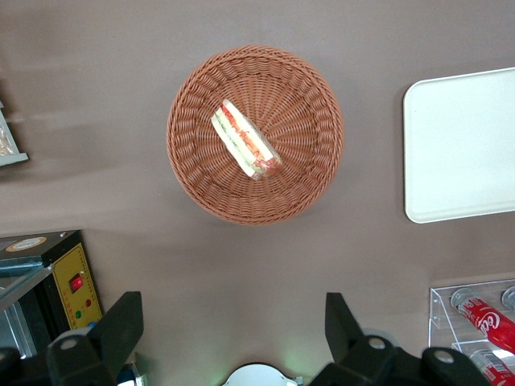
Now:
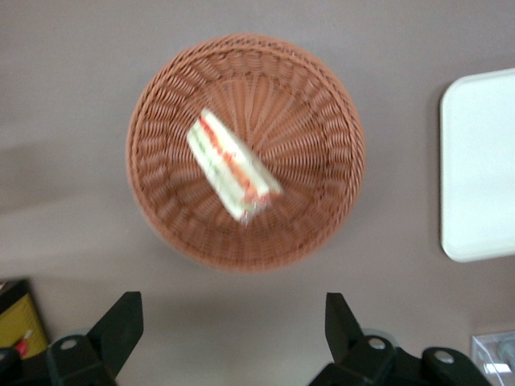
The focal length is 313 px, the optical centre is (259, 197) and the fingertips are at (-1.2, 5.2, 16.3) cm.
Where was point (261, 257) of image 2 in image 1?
[265, 215]
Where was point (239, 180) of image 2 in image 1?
[251, 149]
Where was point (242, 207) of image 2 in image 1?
[253, 169]
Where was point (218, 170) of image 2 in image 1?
[236, 142]
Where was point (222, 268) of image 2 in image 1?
[234, 222]
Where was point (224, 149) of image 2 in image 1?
[240, 128]
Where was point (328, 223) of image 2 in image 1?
[316, 187]
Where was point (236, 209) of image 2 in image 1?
[249, 170]
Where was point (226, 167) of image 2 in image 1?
[242, 140]
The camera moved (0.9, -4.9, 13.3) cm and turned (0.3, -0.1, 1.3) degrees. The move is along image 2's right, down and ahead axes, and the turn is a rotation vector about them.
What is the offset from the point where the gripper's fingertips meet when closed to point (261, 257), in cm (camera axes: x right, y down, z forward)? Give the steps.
Same point in image 1: (265, 215)
Lens distortion: small
Without the rotation = (265, 215) rotated by (-0.3, 0.1, -1.3) degrees = (266, 216)
Parallax in y = 216 - 257 = -41 px
Pixels from centre = 216 - 197 = 19 px
Depth = (focal length × move down - pixels from centre × move ahead) / parallax = (313 × (-4.9) - 19 × 13.3) / (-41) = (-1533.7 - 252.7) / (-41) = -1786.4 / (-41) = 43.6 cm
Right of the camera = (x - centre x) × depth / focal length = (261 - 259) × 43.6 / 313 = 0.3 cm
Down from the camera = (y - centre y) × depth / focal length = (257 - 197) × 43.6 / 313 = 8.4 cm
Offset = (right, down, depth) - fingertips = (0.3, 8.4, 43.6) - (-1.2, 5.2, 16.3) = (1.5, 3.2, 27.3) cm
Would closing now pinch that exact spot? no
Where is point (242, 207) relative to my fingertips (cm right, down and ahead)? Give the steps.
Same point in image 1: (253, 169)
Lens distortion: small
Without the rotation = (253, 169) rotated by (-0.3, 0.1, -1.3) degrees = (253, 171)
Parallax in y = 171 - 207 = -36 px
Pixels from centre = 171 - 197 = -26 px
Depth = (focal length × move down - pixels from centre × move ahead) / parallax = (313 × (-4.9) - (-26) × 13.3) / (-36) = (-1533.7 - (-345.8)) / (-36) = -1187.9 / (-36) = 33.0 cm
Right of the camera = (x - centre x) × depth / focal length = (242 - 259) × 33.0 / 313 = -1.8 cm
Down from the camera = (y - centre y) × depth / focal length = (207 - 197) × 33.0 / 313 = 1.1 cm
Offset = (right, down, depth) - fingertips = (-1.8, 1.1, 33.0) - (-1.2, 5.2, 16.3) = (-0.6, -4.1, 16.7) cm
Would closing now pinch that exact spot? no
